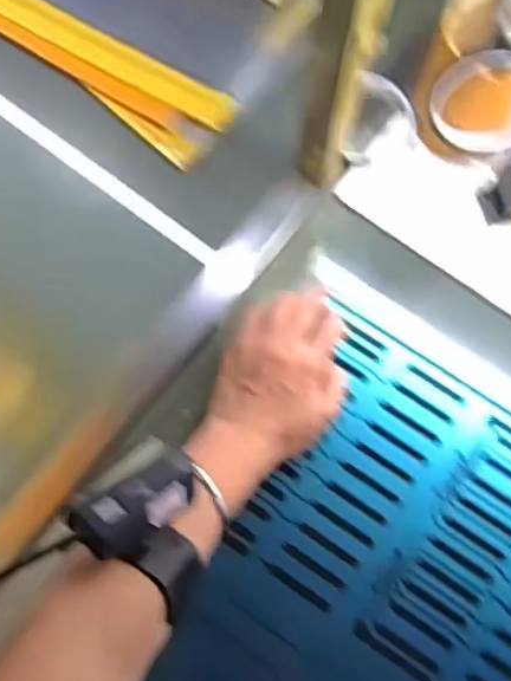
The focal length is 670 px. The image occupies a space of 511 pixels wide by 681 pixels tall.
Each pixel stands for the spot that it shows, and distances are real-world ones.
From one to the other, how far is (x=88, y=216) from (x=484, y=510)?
0.539m

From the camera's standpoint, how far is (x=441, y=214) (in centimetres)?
60.2

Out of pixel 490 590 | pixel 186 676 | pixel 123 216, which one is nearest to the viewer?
pixel 490 590

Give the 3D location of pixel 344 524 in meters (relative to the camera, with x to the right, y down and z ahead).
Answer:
(0.067, 0.139, 0.496)

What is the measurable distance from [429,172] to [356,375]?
0.652 feet

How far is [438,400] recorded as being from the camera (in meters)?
0.535

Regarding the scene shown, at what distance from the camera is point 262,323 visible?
51.0 centimetres

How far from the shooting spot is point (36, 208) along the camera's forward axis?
76.6 centimetres

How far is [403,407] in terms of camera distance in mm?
528

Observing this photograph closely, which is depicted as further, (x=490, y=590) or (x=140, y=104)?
(x=140, y=104)

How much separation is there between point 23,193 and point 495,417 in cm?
55.3

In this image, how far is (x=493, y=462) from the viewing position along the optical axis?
1.692ft

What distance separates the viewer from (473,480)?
51.1 centimetres

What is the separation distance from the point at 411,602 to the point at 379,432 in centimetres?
12.9

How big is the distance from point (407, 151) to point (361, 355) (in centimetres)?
19.4

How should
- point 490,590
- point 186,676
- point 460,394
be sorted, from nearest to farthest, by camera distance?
point 490,590
point 460,394
point 186,676

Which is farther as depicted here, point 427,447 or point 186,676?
point 186,676

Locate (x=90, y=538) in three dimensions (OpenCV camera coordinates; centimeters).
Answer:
(-8.2, 9.9, 32.6)

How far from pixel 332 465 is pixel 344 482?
1.6cm

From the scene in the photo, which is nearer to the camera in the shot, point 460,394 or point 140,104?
point 460,394

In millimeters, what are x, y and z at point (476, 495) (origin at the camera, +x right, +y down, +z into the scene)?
(169, 119, 506)

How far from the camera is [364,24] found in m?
0.435

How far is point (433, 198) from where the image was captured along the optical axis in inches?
23.81
